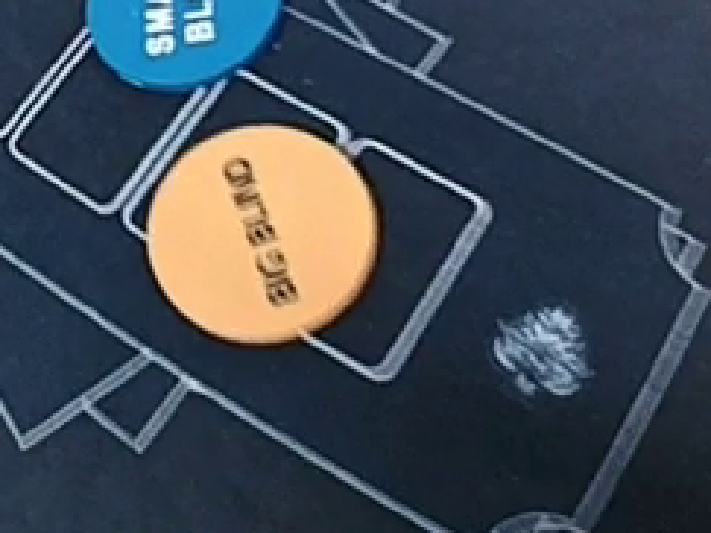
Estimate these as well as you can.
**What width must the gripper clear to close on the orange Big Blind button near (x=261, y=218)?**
about 2.0 inches

